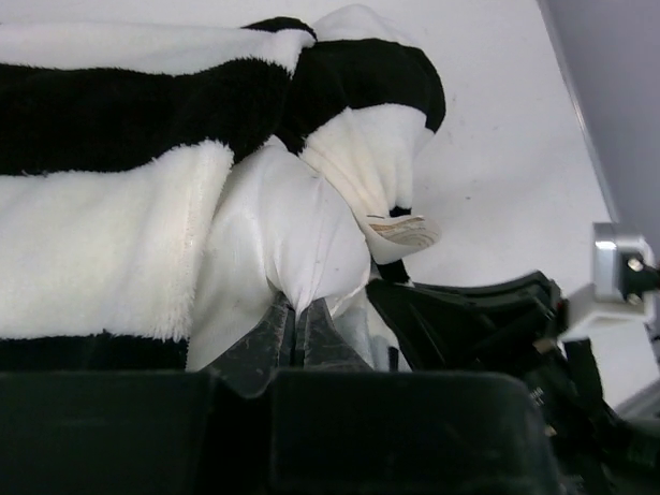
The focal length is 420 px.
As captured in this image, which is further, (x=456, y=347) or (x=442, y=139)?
(x=442, y=139)

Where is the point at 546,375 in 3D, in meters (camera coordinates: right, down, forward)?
(0.127, 0.074, 0.250)

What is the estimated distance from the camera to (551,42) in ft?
1.66

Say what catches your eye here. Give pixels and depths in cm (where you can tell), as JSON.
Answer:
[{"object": "fuzzy striped pillowcase", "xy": [101, 251]}, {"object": "pillow fabric", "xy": [299, 307], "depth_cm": 12.8}]

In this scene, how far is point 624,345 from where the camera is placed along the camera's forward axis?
531 mm

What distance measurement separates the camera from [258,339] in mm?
100

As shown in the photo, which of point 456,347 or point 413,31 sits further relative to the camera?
point 413,31

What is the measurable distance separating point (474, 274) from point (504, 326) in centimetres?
19.8

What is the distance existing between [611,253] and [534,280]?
5.3 cm

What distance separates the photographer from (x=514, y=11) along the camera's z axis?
490 millimetres

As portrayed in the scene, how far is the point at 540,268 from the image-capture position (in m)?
0.48

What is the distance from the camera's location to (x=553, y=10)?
546mm

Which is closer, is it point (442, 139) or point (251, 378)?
point (251, 378)

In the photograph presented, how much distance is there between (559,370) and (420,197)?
230mm

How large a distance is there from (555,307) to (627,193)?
0.39 metres

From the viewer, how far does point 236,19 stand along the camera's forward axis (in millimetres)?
381

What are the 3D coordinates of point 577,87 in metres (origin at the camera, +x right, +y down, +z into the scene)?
(0.319, -0.206, 0.554)

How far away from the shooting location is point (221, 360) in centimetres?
8.8
